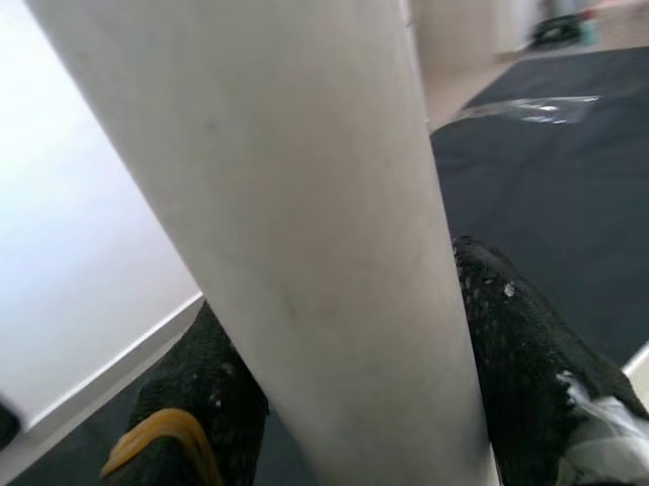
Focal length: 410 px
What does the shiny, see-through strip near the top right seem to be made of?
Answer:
It seems to be made of clear plastic, like tape or film.
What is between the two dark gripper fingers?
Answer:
A pale, smooth panel-like object
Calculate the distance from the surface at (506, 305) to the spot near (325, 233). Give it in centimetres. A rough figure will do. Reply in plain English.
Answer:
I'd say 3 cm.
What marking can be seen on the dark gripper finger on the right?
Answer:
Small whitish specks
